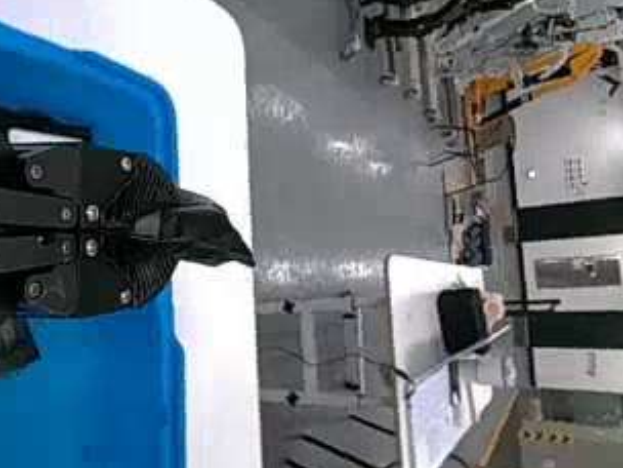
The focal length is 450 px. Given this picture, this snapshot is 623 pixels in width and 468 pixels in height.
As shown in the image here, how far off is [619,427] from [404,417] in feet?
28.906

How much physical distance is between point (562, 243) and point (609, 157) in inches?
71.76

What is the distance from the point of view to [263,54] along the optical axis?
6.608 ft

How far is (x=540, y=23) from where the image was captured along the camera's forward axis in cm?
335.1

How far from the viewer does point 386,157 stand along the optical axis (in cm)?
324.6

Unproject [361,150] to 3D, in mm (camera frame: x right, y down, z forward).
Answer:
(326, -539, 2867)

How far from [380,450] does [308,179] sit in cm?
163.1

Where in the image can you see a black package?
(212,230)

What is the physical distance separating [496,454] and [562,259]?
4565mm

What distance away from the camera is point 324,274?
2333 mm

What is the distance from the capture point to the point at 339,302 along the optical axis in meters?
1.294

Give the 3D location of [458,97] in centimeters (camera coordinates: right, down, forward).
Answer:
(176.9, -165.0, 529.1)

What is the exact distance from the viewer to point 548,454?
6.704 m

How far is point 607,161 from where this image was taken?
26.860 ft

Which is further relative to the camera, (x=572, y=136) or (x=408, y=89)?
(x=572, y=136)

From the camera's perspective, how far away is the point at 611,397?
7.781m

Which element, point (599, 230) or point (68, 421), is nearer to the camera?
point (68, 421)

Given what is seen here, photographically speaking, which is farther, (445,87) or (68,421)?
(445,87)
